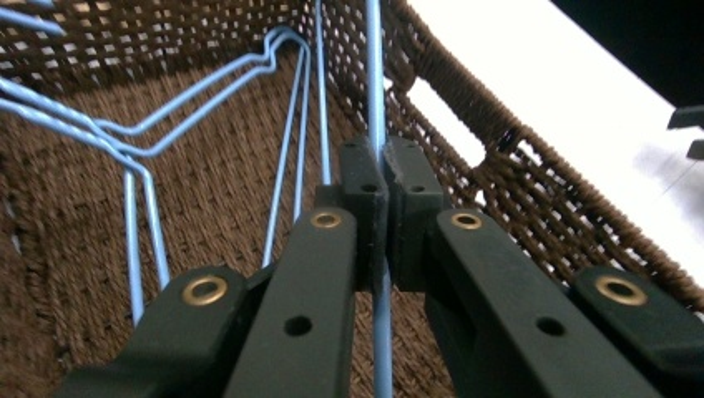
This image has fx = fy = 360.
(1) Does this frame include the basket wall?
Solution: yep
